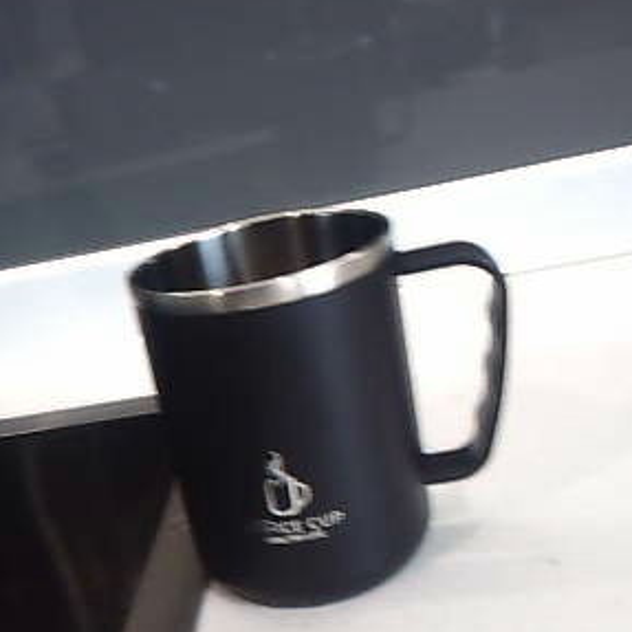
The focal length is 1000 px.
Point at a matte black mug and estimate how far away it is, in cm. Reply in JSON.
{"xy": [269, 316], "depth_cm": 27.8}
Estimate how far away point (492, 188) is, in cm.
56.1
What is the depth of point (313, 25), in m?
0.553
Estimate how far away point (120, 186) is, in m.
0.601
